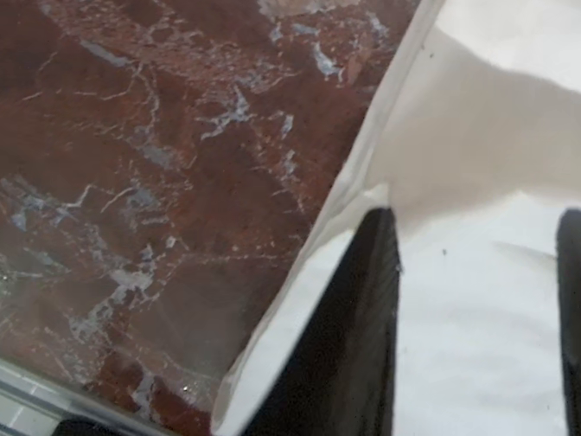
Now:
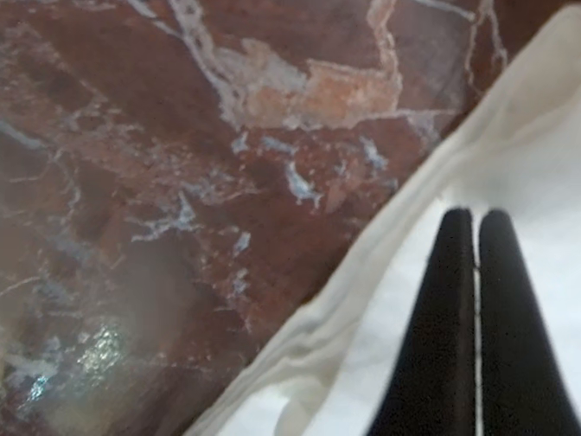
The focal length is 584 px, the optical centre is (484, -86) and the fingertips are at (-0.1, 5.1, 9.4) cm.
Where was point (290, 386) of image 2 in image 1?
[334, 244]
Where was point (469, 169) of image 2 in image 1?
[439, 21]
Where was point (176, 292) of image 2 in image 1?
[241, 182]
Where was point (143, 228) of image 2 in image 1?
[209, 125]
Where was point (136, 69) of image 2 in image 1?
out of view
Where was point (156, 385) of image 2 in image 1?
[233, 280]
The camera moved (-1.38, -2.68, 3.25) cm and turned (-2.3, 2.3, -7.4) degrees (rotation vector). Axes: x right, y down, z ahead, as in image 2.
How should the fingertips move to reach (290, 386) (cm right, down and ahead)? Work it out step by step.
Match in image 1: (334, 244)
Lens distortion: small
Corrected for the turn = (334, 244) rotated by (2.3, -2.3, 7.4) degrees = (273, 195)
Parallax in y = 195 - 386 = -191 px
Pixels from centre = 195 - (-86) = 281 px
Depth = (focal length * move down - pixels from centre * move ahead) / parallax = (584 * (-2.68) - 281 * 3.25) / (-191) = (-1565.12 - 913.25) / (-191) = -2478.37 / (-191) = 13.0 cm
Right of the camera ≈ -4.3 cm
Down from the camera ≈ 9.8 cm
From the fingertips = (right, down, depth) - fingertips = (-4.3, 9.8, 13.0) - (-0.1, 5.1, 9.4) = (-4.2, 4.7, 3.6) cm
Between the fingers? no
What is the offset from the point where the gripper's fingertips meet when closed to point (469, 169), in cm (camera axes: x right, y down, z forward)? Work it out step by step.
Match in image 1: (439, 21)
Lens distortion: small
Corrected for the turn = (439, 21) rotated by (2.3, -2.3, 7.4) degrees = (404, -11)
Parallax in y = -11 - 169 = -180 px
Pixels from centre = -11 - (-86) = 75 px
Depth = (focal length * move down - pixels from centre * move ahead) / parallax = (584 * (-2.68) - 75 * 3.25) / (-180) = (-1565.12 - 243.75) / (-180) = -1808.87 / (-180) = 10.0 cm
Right of the camera ≈ -0.3 cm
Down from the camera ≈ 4.1 cm
From the fingertips = (right, down, depth) - fingertips = (-0.3, 4.1, 10.0) - (-0.1, 5.1, 9.4) = (-0.2, -1.0, 0.6) cm
Between the fingers? maybe
